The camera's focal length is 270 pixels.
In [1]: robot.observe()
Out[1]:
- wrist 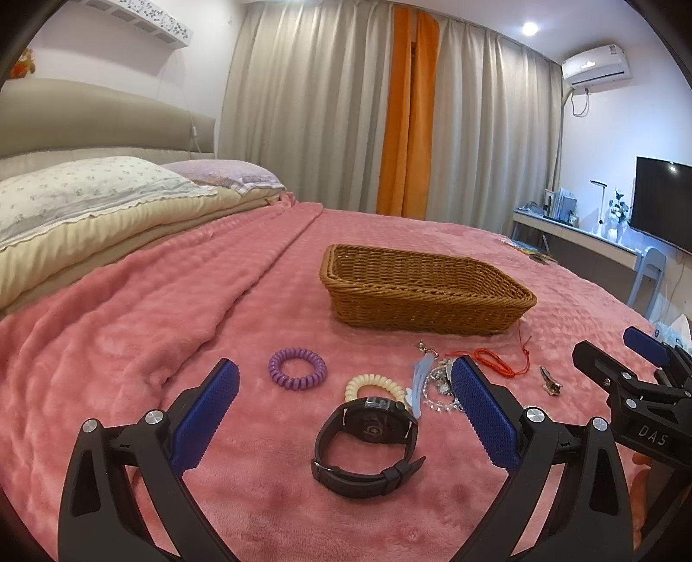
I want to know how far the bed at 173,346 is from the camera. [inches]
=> 7 in
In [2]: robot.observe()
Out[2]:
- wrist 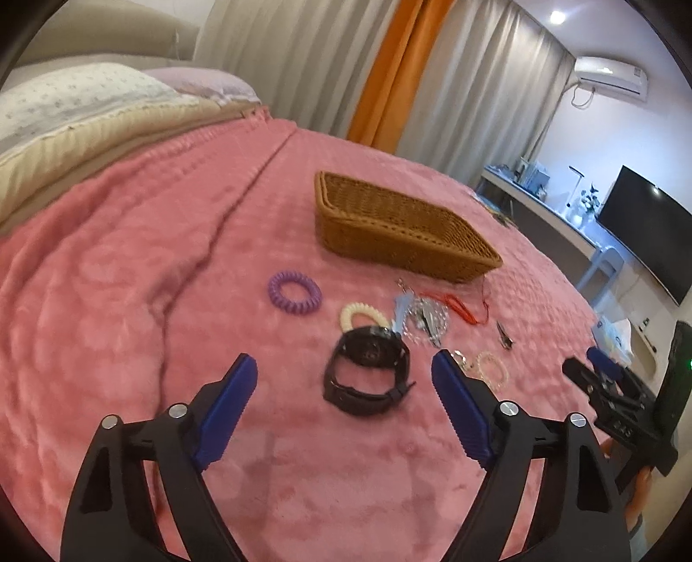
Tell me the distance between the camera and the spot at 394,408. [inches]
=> 7 in
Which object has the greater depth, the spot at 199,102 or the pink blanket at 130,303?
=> the spot at 199,102
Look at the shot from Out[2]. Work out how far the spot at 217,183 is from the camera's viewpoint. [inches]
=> 14 in
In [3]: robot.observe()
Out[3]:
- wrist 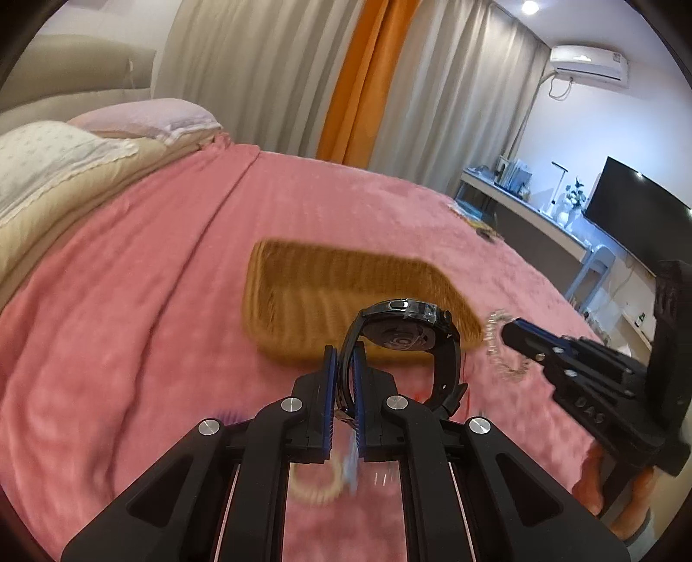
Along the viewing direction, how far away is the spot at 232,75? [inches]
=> 51 in
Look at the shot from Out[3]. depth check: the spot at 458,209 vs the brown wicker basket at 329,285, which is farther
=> the spot at 458,209
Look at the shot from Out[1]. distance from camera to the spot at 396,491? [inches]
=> 5 in
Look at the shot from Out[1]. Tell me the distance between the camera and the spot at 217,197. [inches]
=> 25 in
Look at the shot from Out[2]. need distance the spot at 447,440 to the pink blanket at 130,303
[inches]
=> 10 in
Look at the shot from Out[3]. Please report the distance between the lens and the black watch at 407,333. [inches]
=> 5 in
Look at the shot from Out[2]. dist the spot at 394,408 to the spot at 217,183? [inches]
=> 15 in
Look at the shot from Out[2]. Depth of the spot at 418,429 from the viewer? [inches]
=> 7 in
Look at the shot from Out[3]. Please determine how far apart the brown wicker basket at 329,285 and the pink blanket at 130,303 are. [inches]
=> 11 in
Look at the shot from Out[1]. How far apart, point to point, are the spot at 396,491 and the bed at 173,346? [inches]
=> 8 in
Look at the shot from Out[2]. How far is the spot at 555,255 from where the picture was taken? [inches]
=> 61 in
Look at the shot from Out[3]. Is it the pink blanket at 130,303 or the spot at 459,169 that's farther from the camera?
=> the spot at 459,169
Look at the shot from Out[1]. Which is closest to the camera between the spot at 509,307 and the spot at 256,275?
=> the spot at 509,307
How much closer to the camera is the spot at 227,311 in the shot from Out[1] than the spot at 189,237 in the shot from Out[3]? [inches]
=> 3 in
